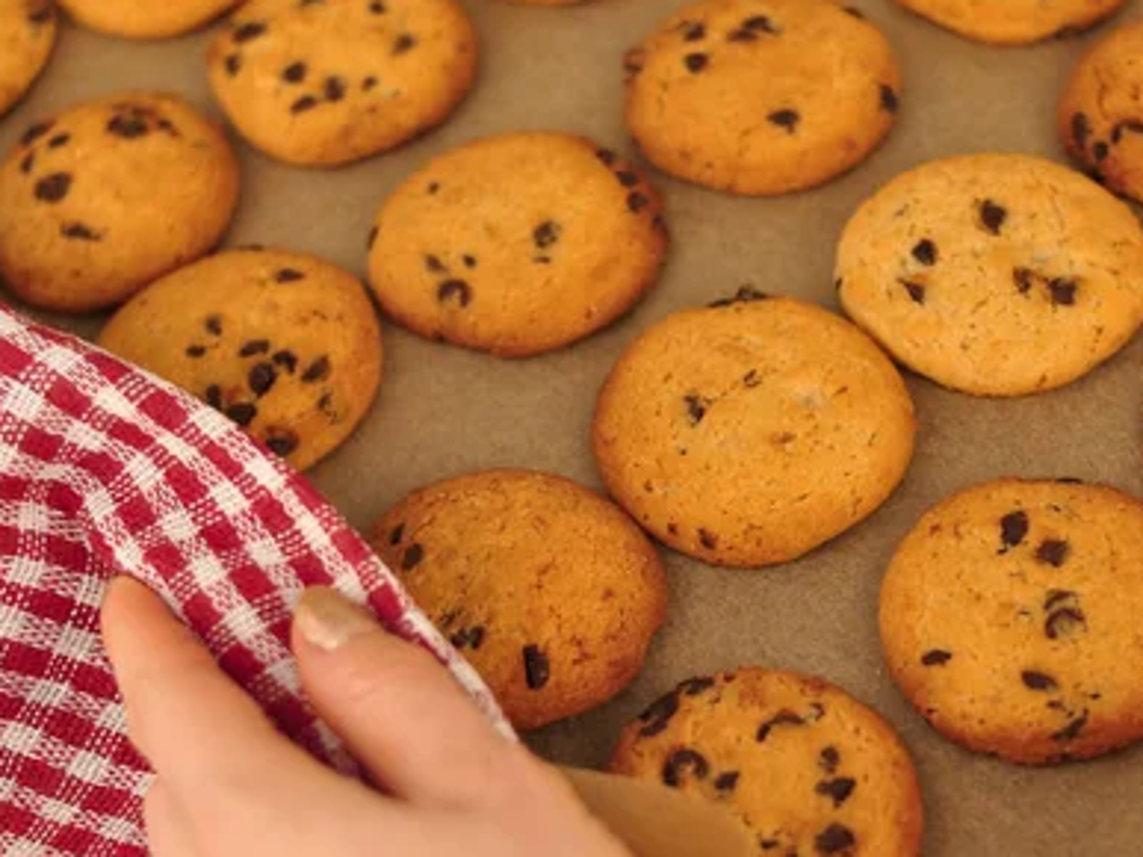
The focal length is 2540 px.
Query: Say how far the cookie with golden brown edge near (751, 429) is from the round golden cookie near (1044, 619). Reply in plain English.
Result: About 2.6 inches, straight-line.
Query: How wide should I open the fingers to get around the cookie with golden brown edge near (751, 429)? Reply in plain English.
Result: Something like 2.3 inches.
